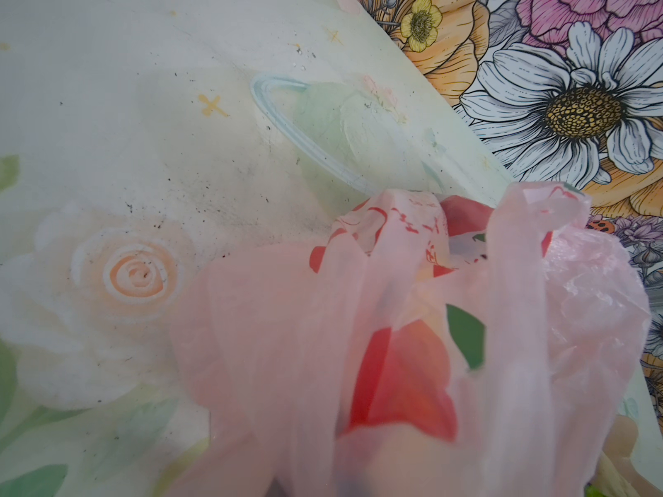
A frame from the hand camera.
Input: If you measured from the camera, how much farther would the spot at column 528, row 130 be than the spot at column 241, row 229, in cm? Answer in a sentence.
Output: The range offset of the spot at column 528, row 130 beyond the spot at column 241, row 229 is 29.8 centimeters.
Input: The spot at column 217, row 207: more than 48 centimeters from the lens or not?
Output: no
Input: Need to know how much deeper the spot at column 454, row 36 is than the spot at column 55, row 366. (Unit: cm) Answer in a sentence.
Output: From the viewpoint, the spot at column 454, row 36 is farther than the spot at column 55, row 366 by approximately 29.2 centimeters.
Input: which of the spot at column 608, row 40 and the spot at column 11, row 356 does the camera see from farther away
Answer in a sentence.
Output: Given the spot at column 608, row 40 and the spot at column 11, row 356, the farther one from the lens is the spot at column 608, row 40.
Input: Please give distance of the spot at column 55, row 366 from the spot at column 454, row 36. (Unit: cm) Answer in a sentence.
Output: The estimated distance from the spot at column 454, row 36 to the spot at column 55, row 366 is 55.1 centimeters.
